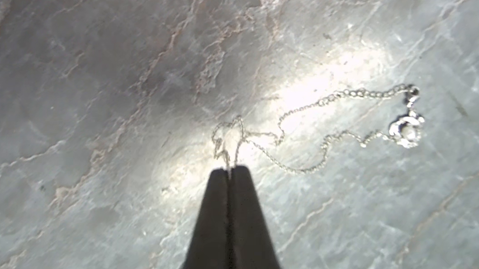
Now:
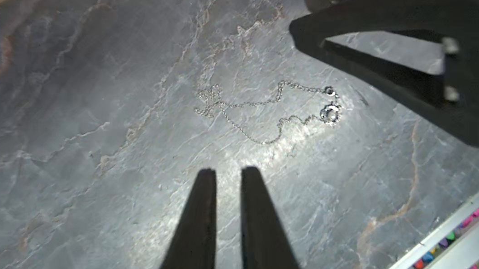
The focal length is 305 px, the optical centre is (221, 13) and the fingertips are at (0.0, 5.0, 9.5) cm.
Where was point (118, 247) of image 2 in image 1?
out of view
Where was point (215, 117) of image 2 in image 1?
[225, 134]
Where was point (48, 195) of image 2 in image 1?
out of view
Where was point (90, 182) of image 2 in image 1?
[43, 223]
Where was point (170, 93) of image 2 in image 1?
[155, 98]
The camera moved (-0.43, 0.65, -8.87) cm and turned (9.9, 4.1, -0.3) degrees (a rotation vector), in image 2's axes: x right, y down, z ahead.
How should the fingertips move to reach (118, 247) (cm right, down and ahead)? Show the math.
Same point in image 1: out of view, so can't triangulate
Estimated depth ≈ 20.6 cm
Right of the camera ≈ -7.0 cm
Down from the camera ≈ 14.9 cm
From the fingertips = (right, down, depth) - fingertips = (-7.0, 14.9, 20.6) - (0.0, 5.0, 9.5) = (-7.0, 9.9, 11.1) cm
Between the fingers? no
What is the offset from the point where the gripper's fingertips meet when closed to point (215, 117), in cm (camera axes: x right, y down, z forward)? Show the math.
Same point in image 1: (225, 134)
Lens distortion: small
Corrected for the turn = (225, 134) rotated by (-9.9, -4.1, 0.3) degrees = (202, 200)
Disparity in y = 200 - 117 = 83 px
Pixels from centre = 200 - 13 = 187 px
Depth = (focal length * move down - pixels from centre * move ahead) / disparity = (305 * 0.65 - 187 * (-8.87)) / 83 = (198.25 - (-1658.69)) / 83 = 1856.94 / 83 = 22.4 cm
Right of the camera ≈ -0.5 cm
Down from the camera ≈ 7.2 cm
From the fingertips = (right, down, depth) - fingertips = (-0.5, 7.2, 22.4) - (0.0, 5.0, 9.5) = (-0.5, 2.2, 12.9) cm
Between the fingers? no
